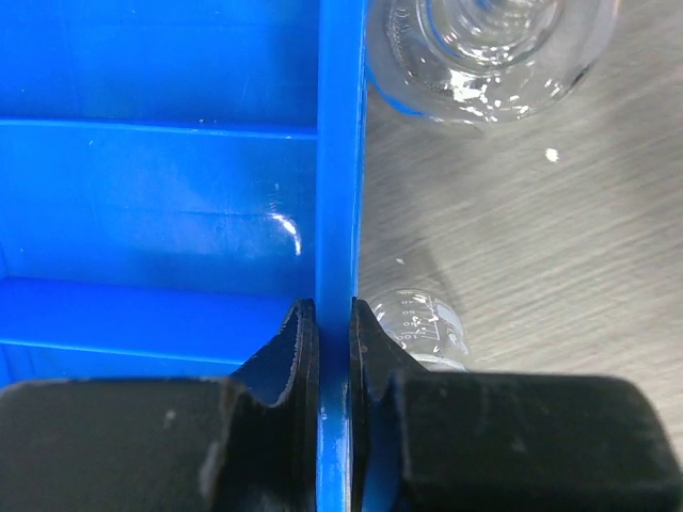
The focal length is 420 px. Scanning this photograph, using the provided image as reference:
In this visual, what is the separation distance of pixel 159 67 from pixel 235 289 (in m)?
0.104

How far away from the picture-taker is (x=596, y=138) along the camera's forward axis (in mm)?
174

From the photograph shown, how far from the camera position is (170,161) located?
188 mm

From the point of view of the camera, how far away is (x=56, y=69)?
180 mm

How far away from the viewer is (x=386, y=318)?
20.9 centimetres

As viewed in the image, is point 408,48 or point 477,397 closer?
point 477,397

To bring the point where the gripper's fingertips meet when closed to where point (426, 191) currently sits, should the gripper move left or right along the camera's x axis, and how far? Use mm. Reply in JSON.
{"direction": "right", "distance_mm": 41}

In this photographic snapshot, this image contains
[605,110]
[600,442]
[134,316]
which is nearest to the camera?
[600,442]

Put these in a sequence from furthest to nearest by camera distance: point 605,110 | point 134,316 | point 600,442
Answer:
1. point 134,316
2. point 605,110
3. point 600,442

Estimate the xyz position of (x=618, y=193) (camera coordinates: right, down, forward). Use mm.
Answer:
(120, -28, 181)

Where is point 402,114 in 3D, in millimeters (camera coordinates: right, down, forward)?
(26, -62, 180)

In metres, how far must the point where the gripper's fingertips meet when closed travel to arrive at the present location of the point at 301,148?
0.075

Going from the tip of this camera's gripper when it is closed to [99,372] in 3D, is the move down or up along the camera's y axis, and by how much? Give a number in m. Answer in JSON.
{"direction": "down", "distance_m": 0.039}

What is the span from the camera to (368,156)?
7.35 inches

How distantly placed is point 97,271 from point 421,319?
6.51 inches

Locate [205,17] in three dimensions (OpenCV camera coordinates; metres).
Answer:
(-0.056, -0.098, 0.168)

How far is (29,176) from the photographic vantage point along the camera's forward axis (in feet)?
0.657

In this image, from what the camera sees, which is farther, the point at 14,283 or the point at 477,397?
the point at 14,283

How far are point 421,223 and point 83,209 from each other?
163 mm

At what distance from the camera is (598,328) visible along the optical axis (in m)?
0.201

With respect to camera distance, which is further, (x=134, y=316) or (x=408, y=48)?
(x=134, y=316)

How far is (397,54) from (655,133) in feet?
0.367

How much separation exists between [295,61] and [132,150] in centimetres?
8.3

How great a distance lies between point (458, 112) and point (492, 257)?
2.66 inches

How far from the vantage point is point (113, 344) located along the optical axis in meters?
0.187

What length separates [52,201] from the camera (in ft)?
0.666

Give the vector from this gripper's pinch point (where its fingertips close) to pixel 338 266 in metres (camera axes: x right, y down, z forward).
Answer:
(0.002, -0.016, -0.034)
